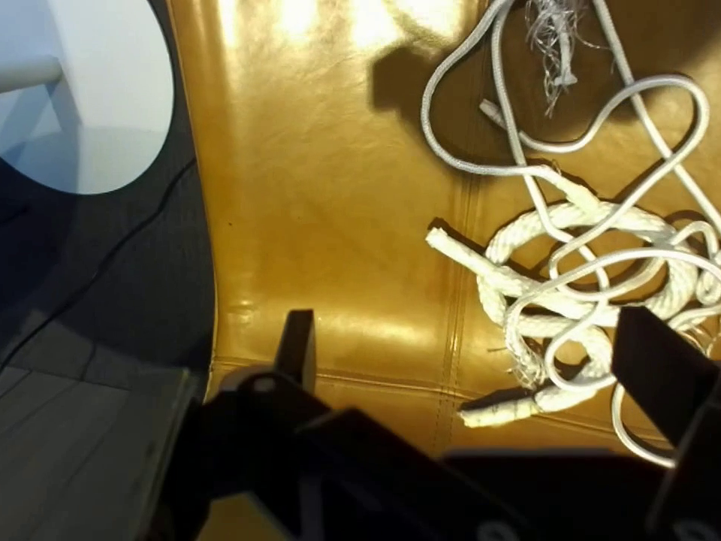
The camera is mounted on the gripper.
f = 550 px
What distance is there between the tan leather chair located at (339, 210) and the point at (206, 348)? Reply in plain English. The Euclidean distance from the tan leather chair located at (339, 210) to the point at (206, 348) measures 1166 mm.
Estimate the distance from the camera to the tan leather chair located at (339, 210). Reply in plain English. The estimated depth of the tan leather chair located at (339, 210) from the camera is 436 mm.
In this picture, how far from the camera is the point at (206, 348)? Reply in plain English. The camera sees the point at (206, 348) at a depth of 1501 mm.
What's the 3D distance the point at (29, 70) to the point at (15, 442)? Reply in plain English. In the real scene, the point at (29, 70) and the point at (15, 442) are separated by 966 mm, point to point.
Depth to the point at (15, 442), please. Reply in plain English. The camera is separated from the point at (15, 442) by 1486 mm.
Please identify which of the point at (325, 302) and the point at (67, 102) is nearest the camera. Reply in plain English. Between the point at (67, 102) and the point at (325, 302), the nearer to the camera turns out to be the point at (325, 302).
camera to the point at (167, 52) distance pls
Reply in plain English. The point at (167, 52) appears at a camera distance of 1147 mm.
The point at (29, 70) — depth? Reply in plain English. The camera sees the point at (29, 70) at a depth of 1167 mm.
